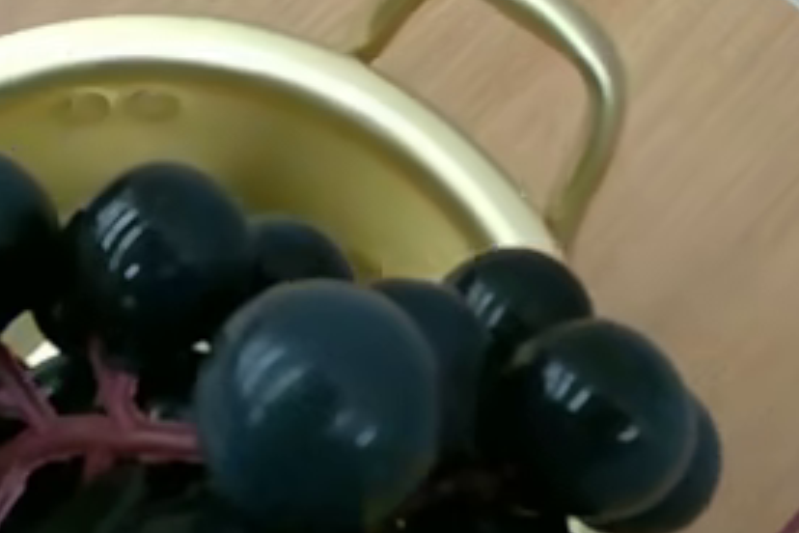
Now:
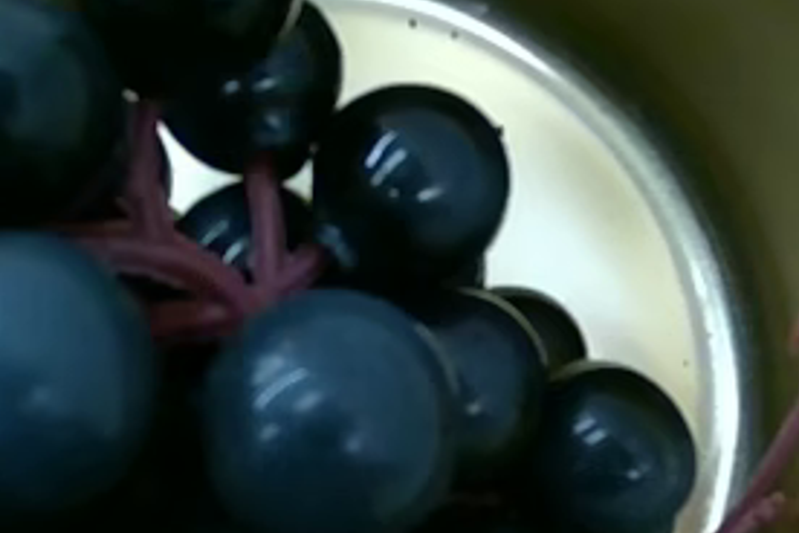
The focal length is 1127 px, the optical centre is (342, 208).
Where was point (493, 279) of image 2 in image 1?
hidden
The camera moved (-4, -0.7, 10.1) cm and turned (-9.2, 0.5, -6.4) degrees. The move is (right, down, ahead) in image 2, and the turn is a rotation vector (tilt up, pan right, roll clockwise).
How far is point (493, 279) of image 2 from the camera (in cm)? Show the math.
Same point in image 1: hidden, so can't triangulate
Estimated depth ≈ 16.2 cm
